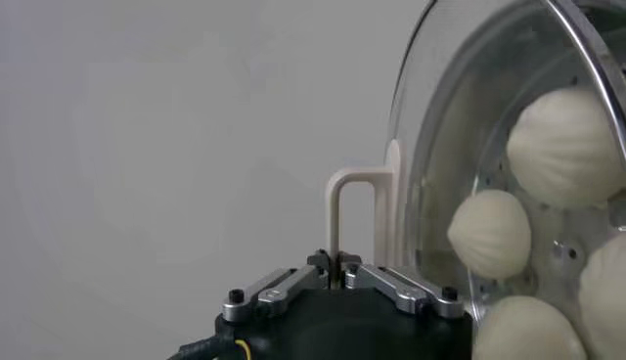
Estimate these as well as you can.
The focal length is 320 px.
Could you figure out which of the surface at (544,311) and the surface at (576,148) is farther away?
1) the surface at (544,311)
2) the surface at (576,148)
1
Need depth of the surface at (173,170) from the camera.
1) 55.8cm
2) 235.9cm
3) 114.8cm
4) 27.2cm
1
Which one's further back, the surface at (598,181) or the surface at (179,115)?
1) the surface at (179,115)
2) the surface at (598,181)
1
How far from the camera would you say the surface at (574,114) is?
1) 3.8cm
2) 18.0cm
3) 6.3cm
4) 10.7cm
2
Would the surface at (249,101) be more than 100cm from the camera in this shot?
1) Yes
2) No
2
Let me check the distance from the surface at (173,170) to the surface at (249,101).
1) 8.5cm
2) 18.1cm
2
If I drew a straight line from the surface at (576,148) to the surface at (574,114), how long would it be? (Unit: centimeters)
1.9cm
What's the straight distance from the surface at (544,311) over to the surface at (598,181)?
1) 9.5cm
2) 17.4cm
1
